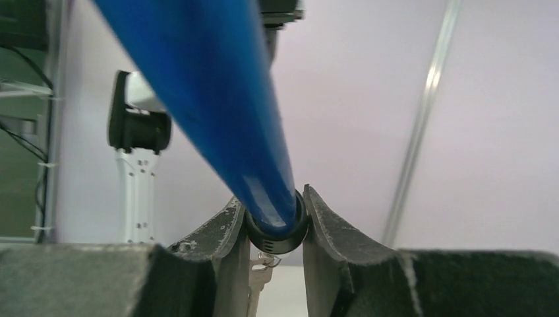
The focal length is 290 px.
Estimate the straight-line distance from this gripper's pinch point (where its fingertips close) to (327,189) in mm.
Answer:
784

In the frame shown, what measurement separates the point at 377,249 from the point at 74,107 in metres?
0.812

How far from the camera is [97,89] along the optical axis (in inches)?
26.76

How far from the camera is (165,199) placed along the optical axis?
2.590ft

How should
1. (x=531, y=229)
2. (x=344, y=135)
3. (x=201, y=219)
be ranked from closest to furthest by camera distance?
(x=531, y=229), (x=201, y=219), (x=344, y=135)

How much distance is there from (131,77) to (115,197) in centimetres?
43.2

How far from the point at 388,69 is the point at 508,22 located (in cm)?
30.4

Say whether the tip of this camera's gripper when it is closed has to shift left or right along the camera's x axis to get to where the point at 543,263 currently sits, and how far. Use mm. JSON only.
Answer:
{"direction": "right", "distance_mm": 34}

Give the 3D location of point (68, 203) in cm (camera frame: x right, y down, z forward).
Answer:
(-54.7, 11.4, 72.1)

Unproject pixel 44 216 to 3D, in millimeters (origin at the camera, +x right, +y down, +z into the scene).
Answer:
(-583, 143, 691)

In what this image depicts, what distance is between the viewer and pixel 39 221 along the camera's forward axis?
27.20 inches

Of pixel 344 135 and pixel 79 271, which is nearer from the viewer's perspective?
pixel 79 271

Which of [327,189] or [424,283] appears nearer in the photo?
[424,283]

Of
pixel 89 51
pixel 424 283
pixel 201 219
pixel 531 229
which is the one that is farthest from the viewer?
pixel 201 219

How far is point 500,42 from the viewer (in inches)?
28.91

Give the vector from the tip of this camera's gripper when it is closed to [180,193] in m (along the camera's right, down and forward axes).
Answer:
(-0.282, 0.082, 0.648)

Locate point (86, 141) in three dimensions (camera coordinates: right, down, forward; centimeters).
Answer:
(-48.5, -4.2, 70.0)

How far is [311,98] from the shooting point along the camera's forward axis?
2.736 feet

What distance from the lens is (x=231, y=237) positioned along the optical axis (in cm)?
8.3

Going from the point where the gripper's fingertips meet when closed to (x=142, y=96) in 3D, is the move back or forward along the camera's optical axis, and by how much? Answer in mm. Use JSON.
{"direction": "forward", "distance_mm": 272}

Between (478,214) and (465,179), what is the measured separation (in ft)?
0.322

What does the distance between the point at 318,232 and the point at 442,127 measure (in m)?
0.924

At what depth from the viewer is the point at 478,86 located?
0.776 m

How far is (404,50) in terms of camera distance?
0.875 metres

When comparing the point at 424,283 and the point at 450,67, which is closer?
the point at 424,283

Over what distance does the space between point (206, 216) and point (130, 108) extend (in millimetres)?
449

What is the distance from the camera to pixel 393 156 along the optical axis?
37.45 inches
